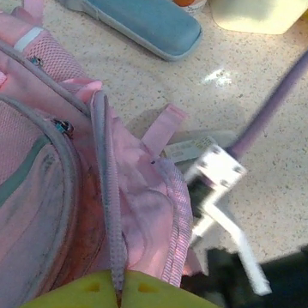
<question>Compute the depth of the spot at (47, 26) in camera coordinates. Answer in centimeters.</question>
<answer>42.4 centimeters</answer>
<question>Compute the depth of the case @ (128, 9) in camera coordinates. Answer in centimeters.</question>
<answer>42.4 centimeters</answer>
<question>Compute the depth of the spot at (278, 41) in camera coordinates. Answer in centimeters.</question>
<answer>50.2 centimeters</answer>
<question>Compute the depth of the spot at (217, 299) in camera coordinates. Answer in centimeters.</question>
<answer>17.0 centimeters</answer>
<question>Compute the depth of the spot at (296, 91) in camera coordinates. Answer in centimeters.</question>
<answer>47.5 centimeters</answer>
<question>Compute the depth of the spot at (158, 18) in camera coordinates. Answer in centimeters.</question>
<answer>42.8 centimeters</answer>
